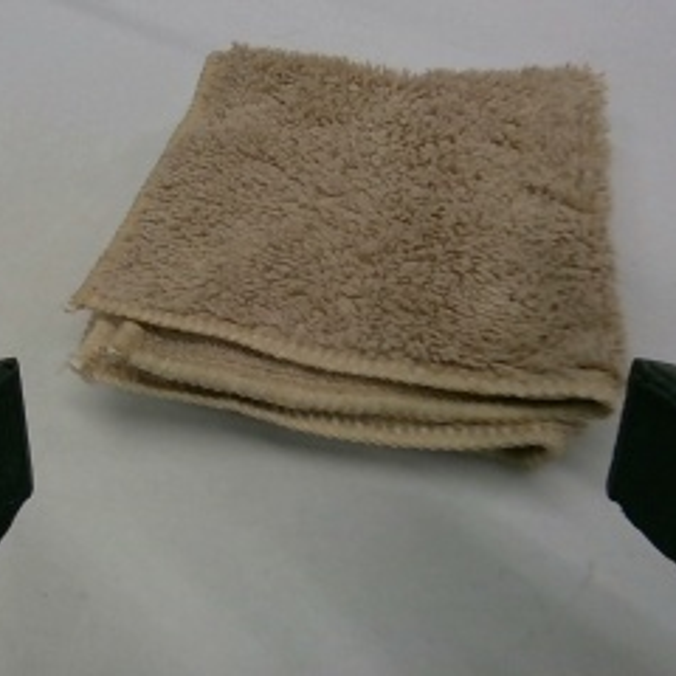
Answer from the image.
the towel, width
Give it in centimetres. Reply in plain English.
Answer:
I'd say 12.9 centimeters.
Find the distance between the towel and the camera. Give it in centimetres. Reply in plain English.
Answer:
It's roughly 15.3 centimeters from the lens.
